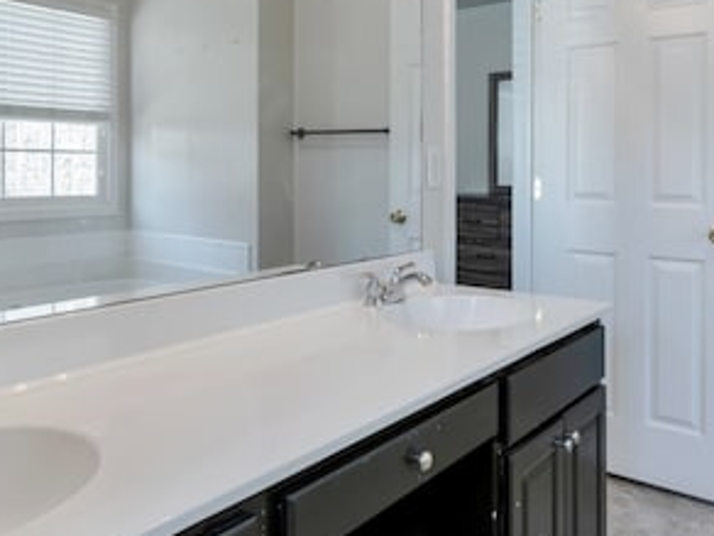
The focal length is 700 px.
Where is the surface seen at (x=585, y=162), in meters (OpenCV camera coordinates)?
(0.84, -0.40, 2.56)

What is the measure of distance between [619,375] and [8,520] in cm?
218

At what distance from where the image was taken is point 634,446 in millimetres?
2594

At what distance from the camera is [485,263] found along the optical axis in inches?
141

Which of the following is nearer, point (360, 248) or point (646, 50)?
point (360, 248)

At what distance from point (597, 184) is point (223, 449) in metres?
2.03

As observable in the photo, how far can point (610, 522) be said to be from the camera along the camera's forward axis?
7.75ft

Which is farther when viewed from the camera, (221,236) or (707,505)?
(707,505)

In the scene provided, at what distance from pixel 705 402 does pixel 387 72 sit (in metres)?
1.54

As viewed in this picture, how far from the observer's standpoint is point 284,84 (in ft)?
5.36

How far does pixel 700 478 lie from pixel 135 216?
6.86 ft

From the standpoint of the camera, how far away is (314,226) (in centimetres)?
173

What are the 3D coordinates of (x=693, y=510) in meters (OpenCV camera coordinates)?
(1.10, 0.78, 2.45)

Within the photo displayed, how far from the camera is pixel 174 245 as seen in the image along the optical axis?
139 centimetres

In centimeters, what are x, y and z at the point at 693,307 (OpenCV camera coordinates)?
(112, 12, 241)

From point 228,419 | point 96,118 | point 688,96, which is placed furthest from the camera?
point 688,96

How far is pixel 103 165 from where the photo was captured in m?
1.28

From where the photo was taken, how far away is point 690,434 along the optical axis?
2.47m

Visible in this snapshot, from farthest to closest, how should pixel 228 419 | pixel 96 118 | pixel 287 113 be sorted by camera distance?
1. pixel 287 113
2. pixel 96 118
3. pixel 228 419

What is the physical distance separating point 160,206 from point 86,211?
0.14 meters

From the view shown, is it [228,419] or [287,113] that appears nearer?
[228,419]

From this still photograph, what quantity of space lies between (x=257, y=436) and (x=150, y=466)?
15 centimetres

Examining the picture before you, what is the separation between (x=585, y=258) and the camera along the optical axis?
261cm
